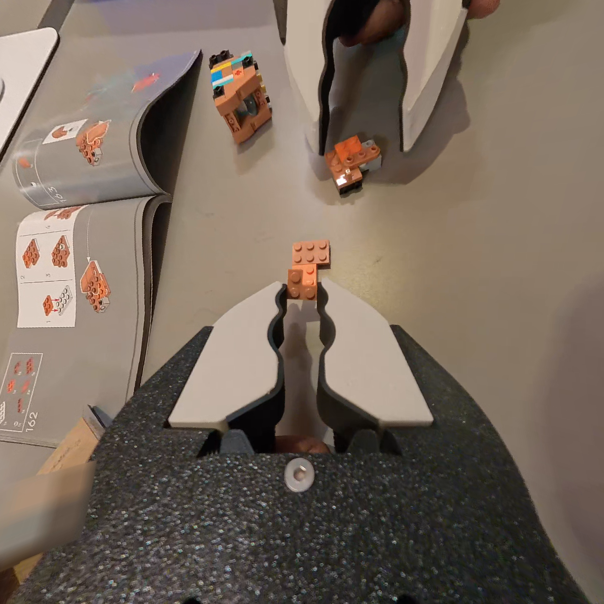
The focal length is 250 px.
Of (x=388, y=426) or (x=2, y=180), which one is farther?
(x=2, y=180)

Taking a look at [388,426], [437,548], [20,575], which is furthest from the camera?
[20,575]

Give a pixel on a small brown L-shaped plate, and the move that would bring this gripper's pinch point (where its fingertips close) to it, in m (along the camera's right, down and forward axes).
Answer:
(298, 287), offset (-0.001, 0.002, -0.009)

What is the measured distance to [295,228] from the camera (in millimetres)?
176

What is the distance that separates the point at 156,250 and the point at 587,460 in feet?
0.919

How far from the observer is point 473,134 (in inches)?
6.44

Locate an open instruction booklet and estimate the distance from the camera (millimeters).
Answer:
(81, 228), 191 millimeters

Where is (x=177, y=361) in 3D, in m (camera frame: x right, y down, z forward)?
(-0.040, 0.019, 0.080)

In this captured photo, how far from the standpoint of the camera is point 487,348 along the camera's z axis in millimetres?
133

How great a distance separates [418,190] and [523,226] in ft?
0.201

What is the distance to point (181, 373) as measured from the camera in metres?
0.076

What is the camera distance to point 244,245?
0.182m

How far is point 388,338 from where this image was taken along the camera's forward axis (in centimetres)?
8.9

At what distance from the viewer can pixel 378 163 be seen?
6.61 inches

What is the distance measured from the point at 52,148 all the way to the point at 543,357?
13.96 inches

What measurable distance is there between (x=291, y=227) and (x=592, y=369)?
178 millimetres

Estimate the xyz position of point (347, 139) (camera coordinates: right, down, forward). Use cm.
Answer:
(3.1, -11.0, 17.2)

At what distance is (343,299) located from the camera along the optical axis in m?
0.109

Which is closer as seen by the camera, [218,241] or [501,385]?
[501,385]
